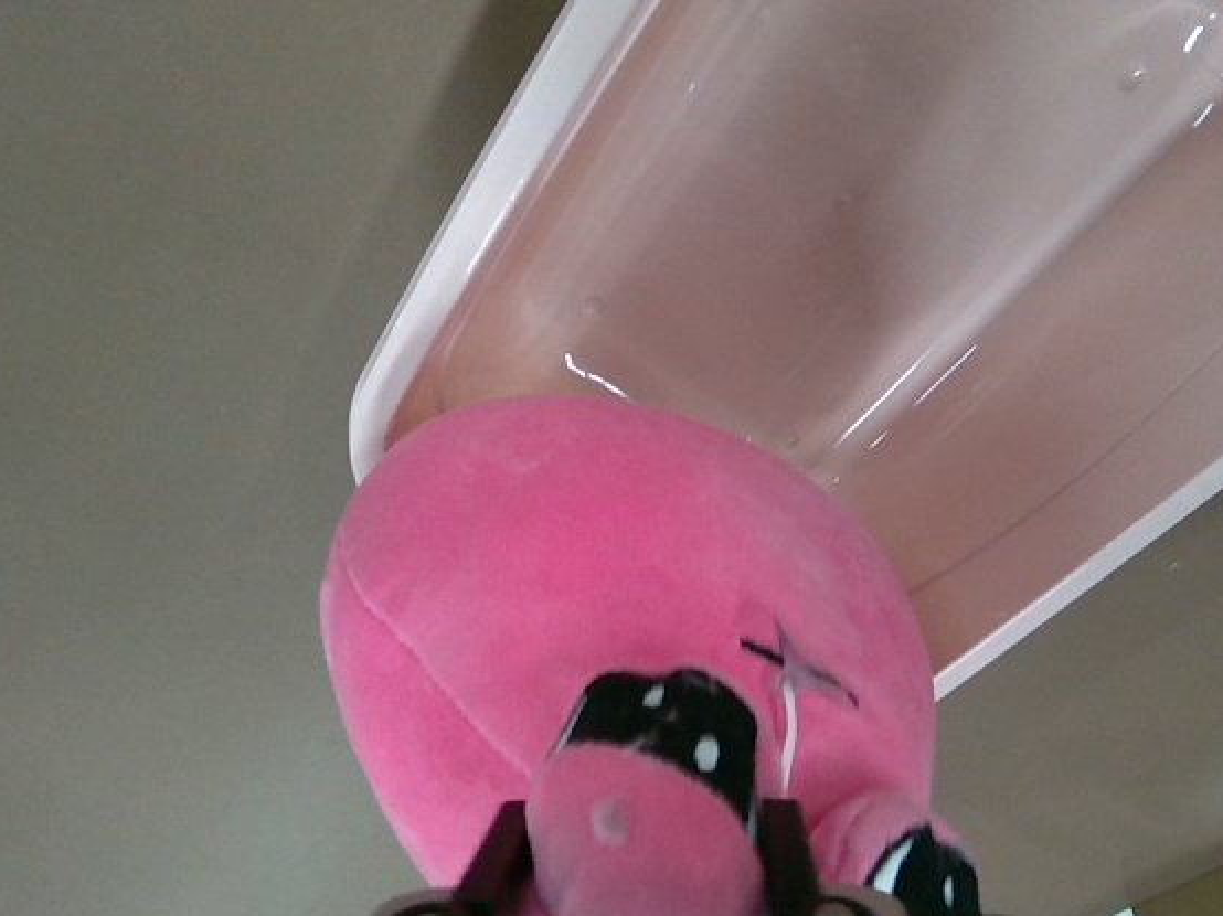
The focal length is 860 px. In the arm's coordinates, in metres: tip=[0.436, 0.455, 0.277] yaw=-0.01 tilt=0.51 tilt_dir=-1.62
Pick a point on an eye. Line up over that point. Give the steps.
Eye: at (650, 875)
Spot straight below the gripper: (685, 312)
Gap right in the picture ~ 0.003 m
Gap up in the picture ~ 0.025 m (measured in the arm's xy plane; from this camera angle, the point appears below the landing spot)
Picture right, in the arm's axes = (cos(yaw), sin(yaw)) = (cos(-0.01), sin(-0.01)) = (1.000, -0.010)
Picture up, in the arm's axes = (-sin(yaw), cos(yaw)) = (0.010, 1.000)
Move = gap right * picture right + gap up * picture up = 0.003 * (1.000, -0.010) + 0.025 * (0.010, 1.000) = (0.003, 0.025) m
New position = tip + move = (0.436, 0.455) + (0.003, 0.025) = (0.439, 0.480) m
Length of the move = sqrt(0.003**2 + 0.025**2) = 0.025 m
Lined up before the move (within 0.02 m)? 0.025 >= 0.02, so no
